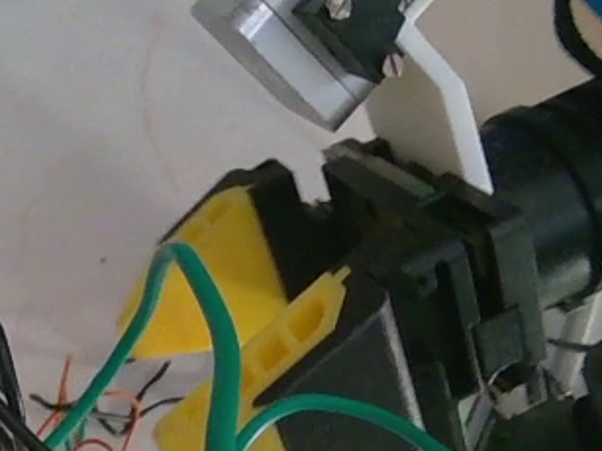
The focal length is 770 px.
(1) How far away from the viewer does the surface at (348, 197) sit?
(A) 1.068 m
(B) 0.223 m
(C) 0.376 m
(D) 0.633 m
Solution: B
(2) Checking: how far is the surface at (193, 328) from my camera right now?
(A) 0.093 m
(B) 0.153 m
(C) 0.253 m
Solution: C
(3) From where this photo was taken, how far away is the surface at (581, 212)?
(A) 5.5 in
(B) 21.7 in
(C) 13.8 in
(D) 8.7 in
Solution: D
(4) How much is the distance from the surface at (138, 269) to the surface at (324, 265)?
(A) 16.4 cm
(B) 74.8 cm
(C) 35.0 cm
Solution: A
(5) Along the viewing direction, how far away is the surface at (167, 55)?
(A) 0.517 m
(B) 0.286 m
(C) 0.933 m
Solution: A
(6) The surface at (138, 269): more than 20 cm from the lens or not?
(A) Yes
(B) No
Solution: A
